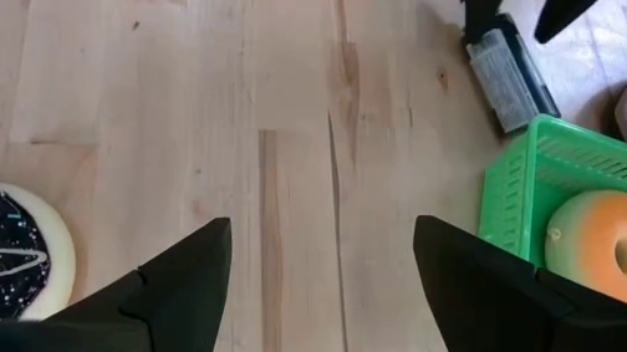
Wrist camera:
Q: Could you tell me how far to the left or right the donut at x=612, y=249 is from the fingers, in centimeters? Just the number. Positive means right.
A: 17.5
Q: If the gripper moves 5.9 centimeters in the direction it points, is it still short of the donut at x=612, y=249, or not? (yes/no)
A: yes
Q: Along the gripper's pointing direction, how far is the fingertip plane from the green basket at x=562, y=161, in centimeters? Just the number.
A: 12.9
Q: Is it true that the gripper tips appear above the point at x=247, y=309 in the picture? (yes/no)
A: yes
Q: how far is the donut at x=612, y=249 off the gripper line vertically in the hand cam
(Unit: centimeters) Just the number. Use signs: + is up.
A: -7.0
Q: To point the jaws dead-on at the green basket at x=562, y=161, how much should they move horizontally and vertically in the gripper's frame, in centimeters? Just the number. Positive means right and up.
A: (14.8, -2.3)
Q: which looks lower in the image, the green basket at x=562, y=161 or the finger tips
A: the finger tips
